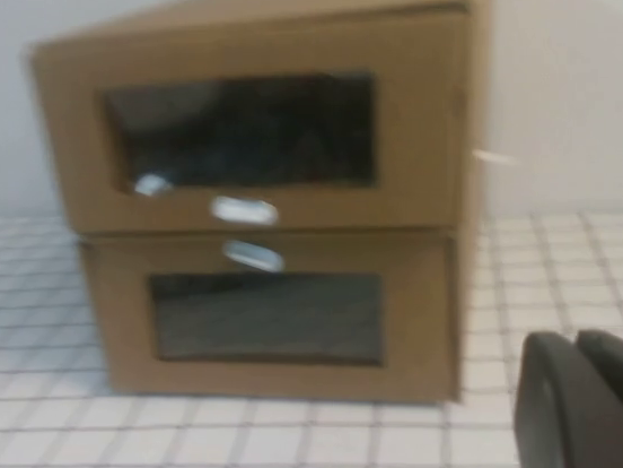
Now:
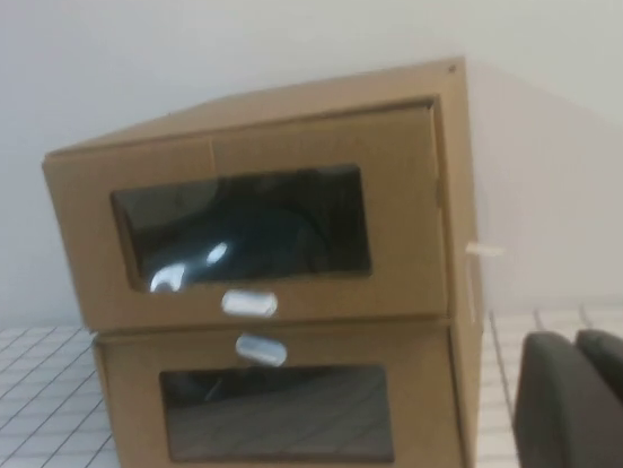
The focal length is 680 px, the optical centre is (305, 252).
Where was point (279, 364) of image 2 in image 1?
[274, 271]
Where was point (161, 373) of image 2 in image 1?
[150, 275]
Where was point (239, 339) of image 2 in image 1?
[231, 245]
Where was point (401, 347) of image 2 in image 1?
[400, 260]
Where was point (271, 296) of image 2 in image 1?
[268, 204]
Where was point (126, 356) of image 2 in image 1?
[112, 260]
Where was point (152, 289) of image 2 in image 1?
[141, 193]
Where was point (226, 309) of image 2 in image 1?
[220, 215]
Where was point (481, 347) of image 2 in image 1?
[477, 253]
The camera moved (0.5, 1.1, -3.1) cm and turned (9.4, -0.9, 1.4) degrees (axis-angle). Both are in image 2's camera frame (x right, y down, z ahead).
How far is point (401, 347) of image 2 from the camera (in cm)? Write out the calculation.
Match in image 1: (400, 260)
Lens distortion: small
With the camera's turn undone = (400, 260) rotated by (-9.4, 0.9, -1.4) degrees = (414, 370)
Disparity in y = 370 − 347 = 23 px
Pixels from centre = 370 − 252 = 118 px
Depth = (focal length × move down − pixels from centre × move ahead) / disparity = (680 × 1.1 − 118 × (-3.1)) / 23 = (748 − (-365.8)) / 23 = 1113.8 / 23 = 48.4 cm
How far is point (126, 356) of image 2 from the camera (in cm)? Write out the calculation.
Match in image 1: (112, 260)
Lens distortion: small
With the camera's turn undone = (112, 260) rotated by (-9.4, 0.9, -1.4) degrees = (122, 377)
Disparity in y = 377 − 356 = 21 px
Pixels from centre = 377 − 252 = 125 px
Depth = (focal length × move down − pixels from centre × move ahead) / disparity = (680 × 1.1 − 125 × (-3.1)) / 21 = (748 − (-387.5)) / 21 = 1135.5 / 21 = 54.1 cm
